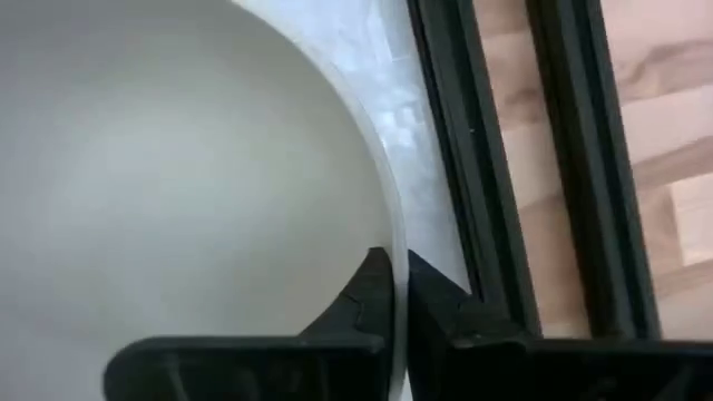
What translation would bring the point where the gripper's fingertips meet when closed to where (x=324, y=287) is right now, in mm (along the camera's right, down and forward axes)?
(-23, 10, 11)

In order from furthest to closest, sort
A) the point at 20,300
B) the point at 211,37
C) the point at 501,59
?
the point at 501,59 → the point at 20,300 → the point at 211,37

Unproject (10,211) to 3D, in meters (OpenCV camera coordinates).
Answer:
(-0.123, 0.003, 0.124)

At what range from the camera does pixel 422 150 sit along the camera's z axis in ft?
0.607

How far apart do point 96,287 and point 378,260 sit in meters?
0.112

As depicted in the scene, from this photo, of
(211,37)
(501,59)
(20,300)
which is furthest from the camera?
(501,59)

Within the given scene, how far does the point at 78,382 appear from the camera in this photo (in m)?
0.127

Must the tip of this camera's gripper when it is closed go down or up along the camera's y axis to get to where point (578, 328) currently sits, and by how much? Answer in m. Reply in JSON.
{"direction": "down", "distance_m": 0.046}

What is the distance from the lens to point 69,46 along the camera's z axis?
4.23 inches

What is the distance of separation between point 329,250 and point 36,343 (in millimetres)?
111

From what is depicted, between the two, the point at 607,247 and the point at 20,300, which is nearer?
the point at 20,300

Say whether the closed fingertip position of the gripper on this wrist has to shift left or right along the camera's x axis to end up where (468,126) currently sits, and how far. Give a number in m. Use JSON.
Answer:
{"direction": "right", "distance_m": 0.037}

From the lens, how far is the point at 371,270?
0.087 m

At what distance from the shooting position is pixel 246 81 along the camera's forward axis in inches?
4.32

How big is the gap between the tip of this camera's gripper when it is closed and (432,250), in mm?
81

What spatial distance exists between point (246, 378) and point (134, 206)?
0.402 ft

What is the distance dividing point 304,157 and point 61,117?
0.275 ft

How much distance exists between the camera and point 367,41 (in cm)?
17.5

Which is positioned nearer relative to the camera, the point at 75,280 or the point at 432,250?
the point at 75,280

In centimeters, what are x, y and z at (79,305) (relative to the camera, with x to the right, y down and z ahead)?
(-10.5, 3.9, 13.2)

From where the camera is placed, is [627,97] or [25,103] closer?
[25,103]

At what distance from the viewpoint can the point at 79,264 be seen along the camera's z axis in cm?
13.1

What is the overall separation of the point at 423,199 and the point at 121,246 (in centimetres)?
13.4

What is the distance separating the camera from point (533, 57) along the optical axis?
6.75 inches

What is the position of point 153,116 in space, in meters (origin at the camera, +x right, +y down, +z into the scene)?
(-0.071, -0.029, 0.122)

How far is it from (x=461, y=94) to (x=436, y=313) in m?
0.117

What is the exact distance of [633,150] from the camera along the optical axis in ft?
0.610
